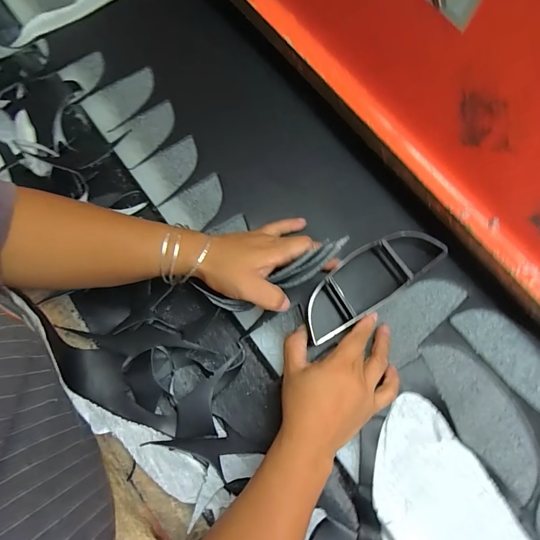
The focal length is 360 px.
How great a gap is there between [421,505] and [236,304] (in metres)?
0.275

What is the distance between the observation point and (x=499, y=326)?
41.8 cm

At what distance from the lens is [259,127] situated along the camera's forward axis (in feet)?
1.731

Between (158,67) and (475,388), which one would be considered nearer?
(475,388)

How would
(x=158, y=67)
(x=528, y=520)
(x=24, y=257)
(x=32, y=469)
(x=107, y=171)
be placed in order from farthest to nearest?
(x=158, y=67) > (x=107, y=171) > (x=528, y=520) > (x=24, y=257) > (x=32, y=469)

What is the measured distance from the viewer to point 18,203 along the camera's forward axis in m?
0.323

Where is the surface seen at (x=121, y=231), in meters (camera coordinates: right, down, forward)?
(-0.143, -0.037, 0.351)

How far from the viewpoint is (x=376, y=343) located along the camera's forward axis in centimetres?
38.6

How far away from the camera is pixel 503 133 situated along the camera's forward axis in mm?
312

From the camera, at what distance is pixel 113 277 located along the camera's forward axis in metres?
0.356

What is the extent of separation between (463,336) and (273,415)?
0.234 metres

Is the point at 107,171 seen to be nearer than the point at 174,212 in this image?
No

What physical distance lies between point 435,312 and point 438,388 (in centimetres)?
8.4

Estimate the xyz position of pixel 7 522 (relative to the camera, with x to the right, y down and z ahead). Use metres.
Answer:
(-0.135, 0.130, 0.188)

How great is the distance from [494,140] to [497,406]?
27.8cm

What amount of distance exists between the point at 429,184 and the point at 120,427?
406 mm

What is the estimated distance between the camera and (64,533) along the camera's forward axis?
20.9 centimetres

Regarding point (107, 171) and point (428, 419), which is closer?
point (428, 419)

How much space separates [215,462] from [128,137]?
0.399 m

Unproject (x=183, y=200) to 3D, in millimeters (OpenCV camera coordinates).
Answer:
(-106, -85, 445)

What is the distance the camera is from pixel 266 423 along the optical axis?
0.415 m

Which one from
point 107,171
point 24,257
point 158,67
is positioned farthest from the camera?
point 158,67

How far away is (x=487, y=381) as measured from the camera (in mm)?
403
